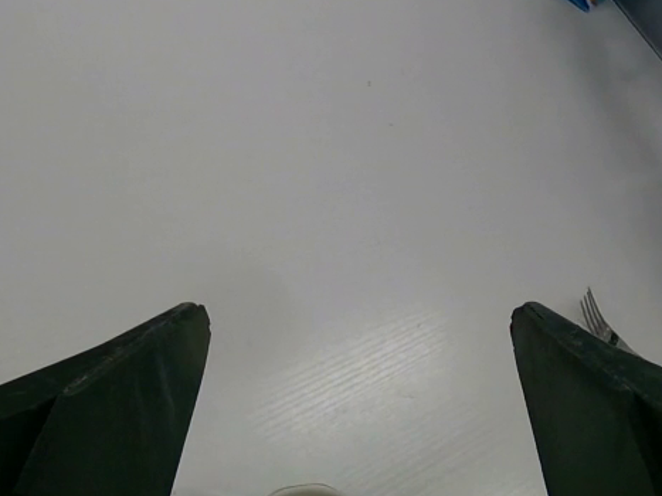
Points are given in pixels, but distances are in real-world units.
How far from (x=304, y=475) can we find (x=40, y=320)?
18.7cm

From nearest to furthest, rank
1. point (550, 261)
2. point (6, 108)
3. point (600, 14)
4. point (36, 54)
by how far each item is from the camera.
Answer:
point (6, 108) < point (36, 54) < point (550, 261) < point (600, 14)

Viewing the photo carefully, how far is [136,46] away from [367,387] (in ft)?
1.101

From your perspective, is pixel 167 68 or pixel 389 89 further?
pixel 389 89

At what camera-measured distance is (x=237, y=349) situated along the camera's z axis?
1.230ft

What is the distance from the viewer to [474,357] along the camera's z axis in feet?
1.374

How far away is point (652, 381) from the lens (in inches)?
3.27

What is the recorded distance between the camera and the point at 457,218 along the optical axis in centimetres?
47.7

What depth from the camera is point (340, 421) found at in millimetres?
370

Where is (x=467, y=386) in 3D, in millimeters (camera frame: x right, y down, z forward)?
(102, 103, 406)

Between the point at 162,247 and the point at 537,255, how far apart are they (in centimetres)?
31.4

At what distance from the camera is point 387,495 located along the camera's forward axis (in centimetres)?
35.6

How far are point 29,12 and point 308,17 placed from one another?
0.237 m

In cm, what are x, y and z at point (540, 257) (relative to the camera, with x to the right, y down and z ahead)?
(18.8, 0.8, 48.3)

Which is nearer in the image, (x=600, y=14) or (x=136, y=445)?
(x=136, y=445)

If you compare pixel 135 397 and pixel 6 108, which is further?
pixel 6 108

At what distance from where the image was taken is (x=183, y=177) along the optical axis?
0.425m

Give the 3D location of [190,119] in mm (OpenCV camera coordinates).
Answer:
(-111, -102, 452)

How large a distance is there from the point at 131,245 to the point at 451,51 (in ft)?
1.273

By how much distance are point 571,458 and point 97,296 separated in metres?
0.329

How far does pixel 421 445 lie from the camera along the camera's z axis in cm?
37.6

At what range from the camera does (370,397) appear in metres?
0.383

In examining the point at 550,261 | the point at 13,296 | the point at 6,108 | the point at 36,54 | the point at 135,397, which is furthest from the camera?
the point at 550,261
